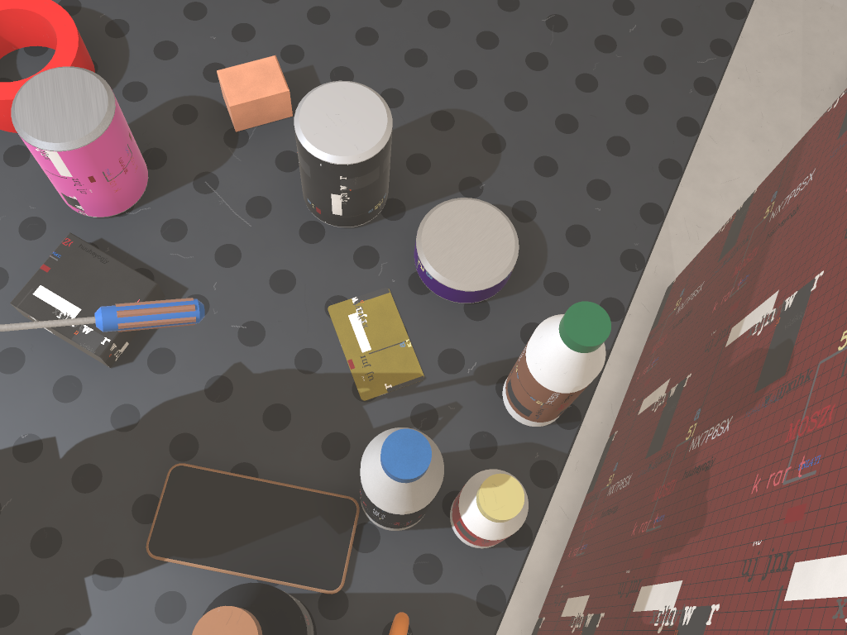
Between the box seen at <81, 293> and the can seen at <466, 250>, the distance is 30.3 cm.
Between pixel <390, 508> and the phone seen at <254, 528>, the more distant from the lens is the phone seen at <254, 528>.
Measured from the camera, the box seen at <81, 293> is 63.4 cm away.
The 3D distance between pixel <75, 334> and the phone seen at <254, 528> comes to 20.1 cm.
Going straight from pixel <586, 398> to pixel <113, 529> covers 37.6 cm.
